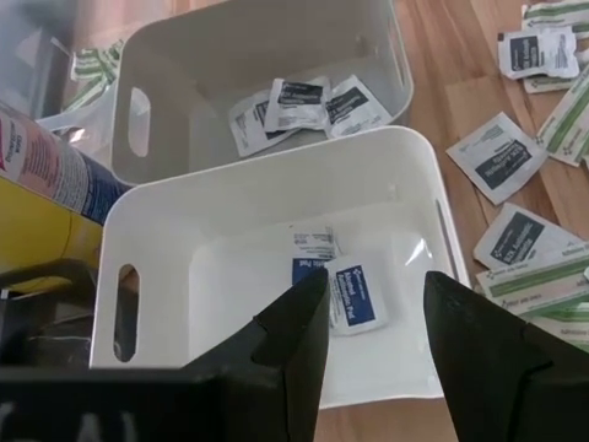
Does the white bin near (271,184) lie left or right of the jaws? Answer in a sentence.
In the photo, the white bin near (271,184) is found to the left of the gripper.
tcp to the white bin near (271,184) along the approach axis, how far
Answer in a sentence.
Depth-wise, along the approach, the white bin near (271,184) lies in front of the fingers by 146 millimetres.
